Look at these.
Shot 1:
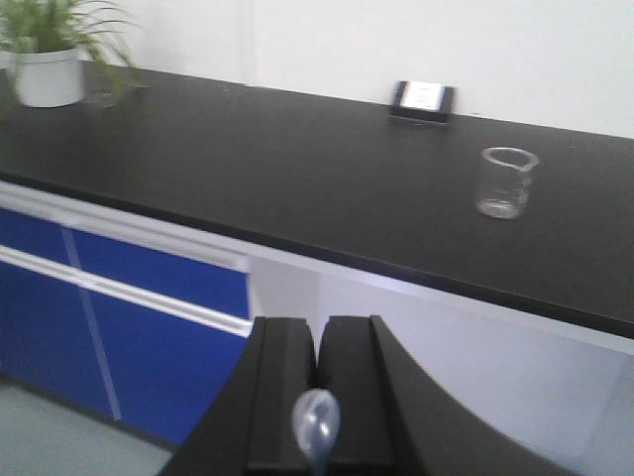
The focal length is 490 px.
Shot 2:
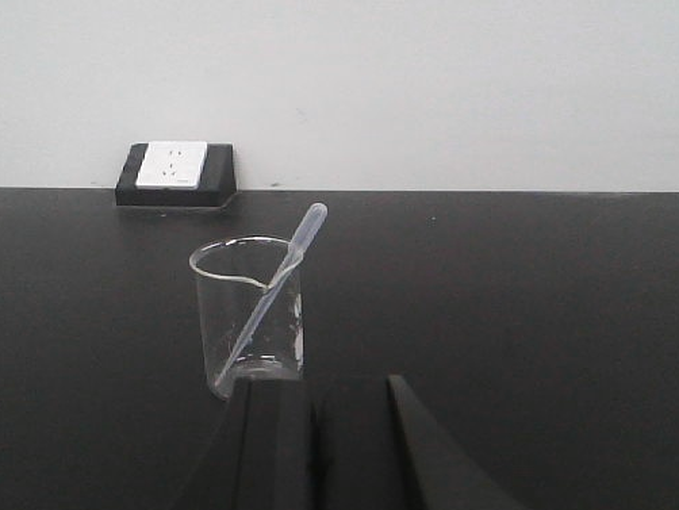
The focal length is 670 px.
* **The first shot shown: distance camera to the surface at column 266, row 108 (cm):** 124.0
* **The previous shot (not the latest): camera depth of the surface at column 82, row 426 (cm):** 131.6
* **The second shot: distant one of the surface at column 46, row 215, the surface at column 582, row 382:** surface at column 46, row 215
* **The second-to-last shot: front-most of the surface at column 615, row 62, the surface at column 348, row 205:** surface at column 348, row 205
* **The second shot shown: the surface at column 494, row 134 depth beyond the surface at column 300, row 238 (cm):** 47.0
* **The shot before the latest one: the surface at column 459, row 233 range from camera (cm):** 73.3
